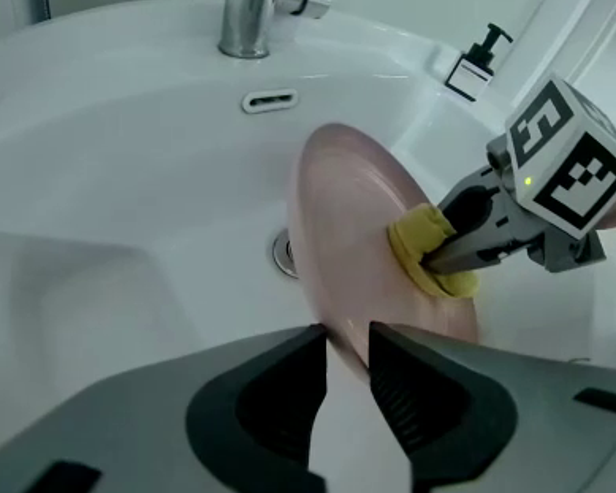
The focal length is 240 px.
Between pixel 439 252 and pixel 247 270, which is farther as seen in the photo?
pixel 247 270

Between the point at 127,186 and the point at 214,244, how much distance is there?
9.7 cm

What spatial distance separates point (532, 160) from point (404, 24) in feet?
1.742

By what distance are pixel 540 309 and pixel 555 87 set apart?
0.364 metres

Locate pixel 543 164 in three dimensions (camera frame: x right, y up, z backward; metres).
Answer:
(0.127, 0.040, -0.087)

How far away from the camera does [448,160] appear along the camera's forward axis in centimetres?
32.3

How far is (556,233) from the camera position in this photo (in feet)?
0.365

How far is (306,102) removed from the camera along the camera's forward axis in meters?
0.204

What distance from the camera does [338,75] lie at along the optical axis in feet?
0.660

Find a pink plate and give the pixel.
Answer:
(344, 227)

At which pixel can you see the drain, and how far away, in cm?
(285, 259), 25.2 cm

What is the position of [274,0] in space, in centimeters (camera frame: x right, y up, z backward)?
(-3.7, 20.3, -14.0)

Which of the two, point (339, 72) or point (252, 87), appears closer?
point (252, 87)

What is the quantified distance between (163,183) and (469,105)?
1.462 ft

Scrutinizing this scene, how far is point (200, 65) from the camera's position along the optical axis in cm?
15.6

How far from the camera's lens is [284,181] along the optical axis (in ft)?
0.849

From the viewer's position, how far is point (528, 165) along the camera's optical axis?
101 millimetres

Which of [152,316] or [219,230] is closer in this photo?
[152,316]

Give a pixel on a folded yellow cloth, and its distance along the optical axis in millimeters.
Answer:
[415, 233], 194 millimeters

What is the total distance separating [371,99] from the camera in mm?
244
